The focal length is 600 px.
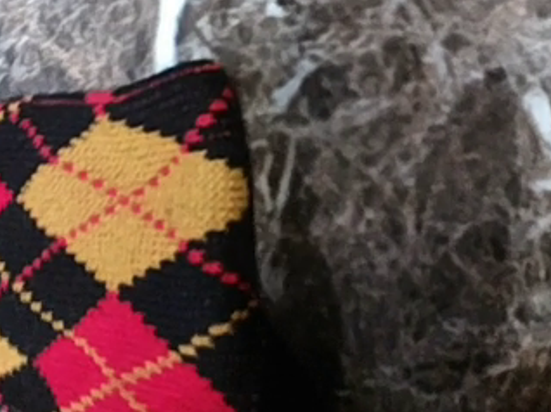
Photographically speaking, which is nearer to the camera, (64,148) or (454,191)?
(454,191)

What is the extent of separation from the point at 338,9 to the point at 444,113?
26mm

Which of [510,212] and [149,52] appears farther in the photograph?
[149,52]

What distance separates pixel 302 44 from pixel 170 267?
0.04 m

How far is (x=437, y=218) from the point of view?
3.60 inches

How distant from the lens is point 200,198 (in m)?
0.10

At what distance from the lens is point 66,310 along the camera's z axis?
11.4 centimetres

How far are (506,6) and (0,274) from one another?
0.383ft

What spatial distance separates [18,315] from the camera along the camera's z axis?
0.12 m

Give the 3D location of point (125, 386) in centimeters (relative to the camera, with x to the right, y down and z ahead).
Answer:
(-2.8, 3.4, 10.7)

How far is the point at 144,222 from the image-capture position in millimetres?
103

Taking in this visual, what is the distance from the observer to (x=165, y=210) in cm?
10.1

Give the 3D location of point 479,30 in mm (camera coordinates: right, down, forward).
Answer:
(31, -27, 85)

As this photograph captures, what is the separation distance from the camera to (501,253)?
87 mm

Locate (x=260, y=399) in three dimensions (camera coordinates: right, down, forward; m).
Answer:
(-0.003, 0.032, 0.096)

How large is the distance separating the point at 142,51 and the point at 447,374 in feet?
0.28

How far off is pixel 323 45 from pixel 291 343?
53 millimetres

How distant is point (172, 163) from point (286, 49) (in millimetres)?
28

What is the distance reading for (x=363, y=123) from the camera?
0.10 metres

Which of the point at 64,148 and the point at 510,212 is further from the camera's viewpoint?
the point at 64,148

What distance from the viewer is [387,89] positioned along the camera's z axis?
0.09 metres
